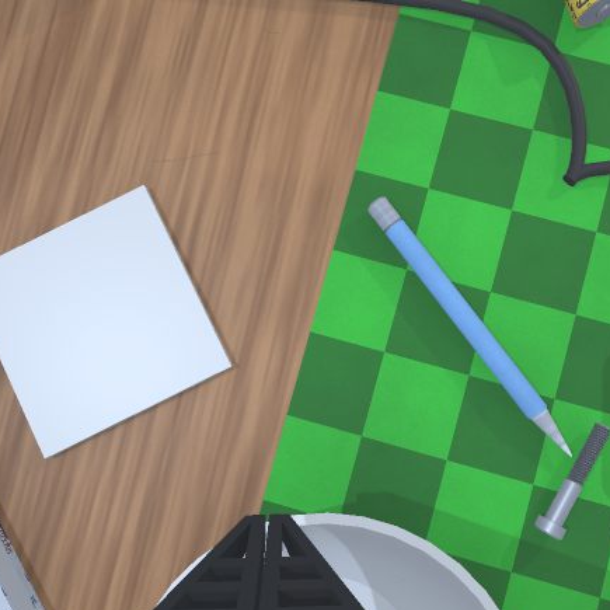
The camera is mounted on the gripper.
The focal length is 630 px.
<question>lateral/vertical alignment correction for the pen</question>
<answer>right 6.4 cm, up 3.4 cm</answer>
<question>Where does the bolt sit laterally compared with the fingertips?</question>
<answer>right 9.7 cm</answer>
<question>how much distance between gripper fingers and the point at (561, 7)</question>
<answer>20.5 cm</answer>
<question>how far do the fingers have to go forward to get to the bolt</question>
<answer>5.2 cm</answer>
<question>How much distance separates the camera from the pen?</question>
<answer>20.9 cm</answer>
